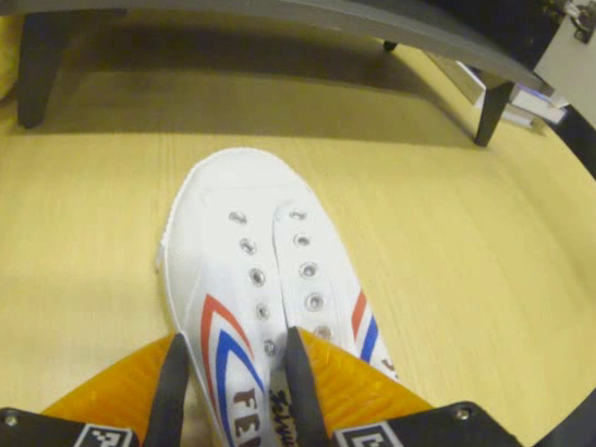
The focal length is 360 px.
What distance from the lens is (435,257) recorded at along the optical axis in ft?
0.763

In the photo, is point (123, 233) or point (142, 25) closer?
point (123, 233)

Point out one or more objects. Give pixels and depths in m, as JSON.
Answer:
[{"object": "white shoe", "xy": [264, 289], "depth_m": 0.148}]

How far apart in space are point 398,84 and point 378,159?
7.59 inches

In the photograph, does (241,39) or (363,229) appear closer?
(363,229)

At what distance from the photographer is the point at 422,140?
0.327 m

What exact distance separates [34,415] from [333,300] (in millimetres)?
128

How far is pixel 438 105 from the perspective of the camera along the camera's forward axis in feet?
1.315

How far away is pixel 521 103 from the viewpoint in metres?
0.474

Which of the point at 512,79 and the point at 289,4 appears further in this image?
the point at 512,79

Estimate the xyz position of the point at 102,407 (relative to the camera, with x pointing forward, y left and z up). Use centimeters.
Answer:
(7.7, 5.2, -6.4)

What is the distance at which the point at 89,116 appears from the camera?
0.215 metres

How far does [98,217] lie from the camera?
0.172 m

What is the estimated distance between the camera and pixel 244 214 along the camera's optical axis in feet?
0.549

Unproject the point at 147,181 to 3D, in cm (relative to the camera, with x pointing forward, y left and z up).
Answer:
(19.9, 9.2, 2.8)

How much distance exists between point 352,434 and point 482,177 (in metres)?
0.323

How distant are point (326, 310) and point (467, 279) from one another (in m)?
0.136

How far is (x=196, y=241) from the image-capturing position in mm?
150
